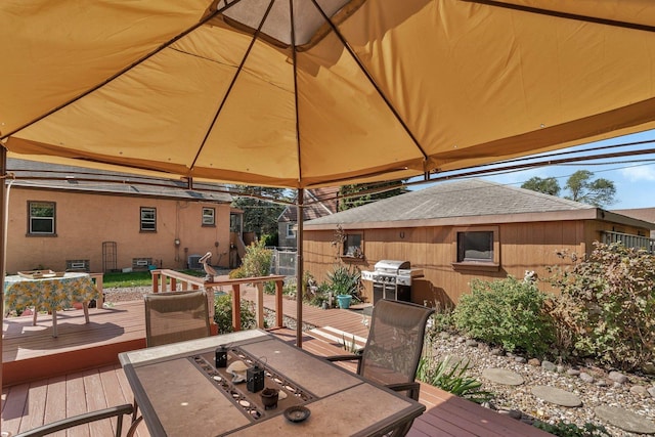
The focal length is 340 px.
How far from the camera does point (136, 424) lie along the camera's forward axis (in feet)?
6.74

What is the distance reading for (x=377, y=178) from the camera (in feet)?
12.7

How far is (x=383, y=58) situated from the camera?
2396mm

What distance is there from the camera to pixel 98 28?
1830mm

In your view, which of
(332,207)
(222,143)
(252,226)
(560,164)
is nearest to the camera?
(560,164)

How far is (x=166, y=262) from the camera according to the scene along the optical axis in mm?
14758

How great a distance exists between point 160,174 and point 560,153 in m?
3.92

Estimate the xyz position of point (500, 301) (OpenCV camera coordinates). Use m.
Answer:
(2.96, 1.41, 5.74)

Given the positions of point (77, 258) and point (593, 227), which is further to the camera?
point (77, 258)

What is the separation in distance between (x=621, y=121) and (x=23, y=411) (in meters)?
5.19

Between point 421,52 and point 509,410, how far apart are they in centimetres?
382

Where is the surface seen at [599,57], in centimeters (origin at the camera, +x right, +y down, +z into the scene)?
(149, -88, 185)

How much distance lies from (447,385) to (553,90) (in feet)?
10.2

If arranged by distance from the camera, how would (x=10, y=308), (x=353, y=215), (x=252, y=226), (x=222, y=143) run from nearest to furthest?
(x=222, y=143) → (x=10, y=308) → (x=353, y=215) → (x=252, y=226)

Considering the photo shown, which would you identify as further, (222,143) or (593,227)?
(593,227)

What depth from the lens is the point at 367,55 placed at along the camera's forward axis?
241cm

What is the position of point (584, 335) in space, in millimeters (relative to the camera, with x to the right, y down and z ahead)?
(4009, 1817, 5242)

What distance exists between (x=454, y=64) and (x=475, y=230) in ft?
19.2

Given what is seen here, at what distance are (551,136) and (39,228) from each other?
15.4 metres

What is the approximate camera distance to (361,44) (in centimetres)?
232

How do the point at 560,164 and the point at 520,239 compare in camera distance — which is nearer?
the point at 560,164

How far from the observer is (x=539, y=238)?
6.38 metres

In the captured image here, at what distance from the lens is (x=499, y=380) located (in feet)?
15.2
